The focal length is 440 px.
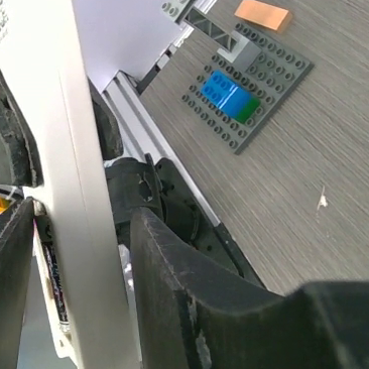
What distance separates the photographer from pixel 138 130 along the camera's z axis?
661mm

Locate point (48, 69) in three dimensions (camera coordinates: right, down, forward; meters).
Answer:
(-0.038, -0.033, 0.119)

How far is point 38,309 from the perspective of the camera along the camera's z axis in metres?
0.715

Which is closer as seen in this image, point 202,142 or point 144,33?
point 202,142

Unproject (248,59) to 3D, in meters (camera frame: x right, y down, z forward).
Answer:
(0.073, -0.150, 0.538)

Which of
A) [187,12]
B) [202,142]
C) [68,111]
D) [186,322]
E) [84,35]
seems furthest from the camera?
[84,35]

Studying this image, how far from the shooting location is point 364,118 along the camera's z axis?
0.457 m

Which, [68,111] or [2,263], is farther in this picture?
[68,111]

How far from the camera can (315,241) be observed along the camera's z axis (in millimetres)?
458

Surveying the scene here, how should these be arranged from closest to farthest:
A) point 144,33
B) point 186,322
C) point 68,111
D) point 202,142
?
point 186,322 < point 68,111 < point 202,142 < point 144,33

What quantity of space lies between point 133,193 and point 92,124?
1.057 ft

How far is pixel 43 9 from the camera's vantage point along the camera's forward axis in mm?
117

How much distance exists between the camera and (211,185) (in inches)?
21.73

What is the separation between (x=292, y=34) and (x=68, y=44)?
0.457 m

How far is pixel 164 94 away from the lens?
64.4cm

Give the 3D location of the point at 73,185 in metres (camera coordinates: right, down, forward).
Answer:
(-0.032, 0.001, 0.124)

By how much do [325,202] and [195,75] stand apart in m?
0.257

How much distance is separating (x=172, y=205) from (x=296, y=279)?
15.3 centimetres

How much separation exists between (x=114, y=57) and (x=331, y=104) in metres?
0.366

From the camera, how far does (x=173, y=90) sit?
0.636m

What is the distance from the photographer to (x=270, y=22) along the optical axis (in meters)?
0.537

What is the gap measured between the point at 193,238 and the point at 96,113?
41.0cm

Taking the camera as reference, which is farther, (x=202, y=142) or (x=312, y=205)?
(x=202, y=142)
